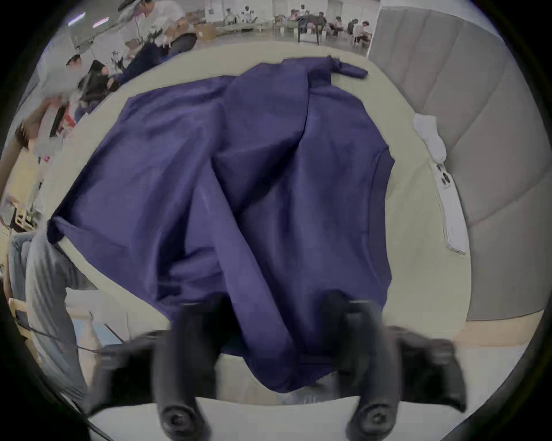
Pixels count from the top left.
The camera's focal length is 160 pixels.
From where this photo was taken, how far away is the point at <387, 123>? It's roughly 8.9 inches from the lens.
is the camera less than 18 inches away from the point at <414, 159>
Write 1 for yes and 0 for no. 1
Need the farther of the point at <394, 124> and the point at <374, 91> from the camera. That's the point at <374, 91>.
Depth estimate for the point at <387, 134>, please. Looks like 8.4 inches.
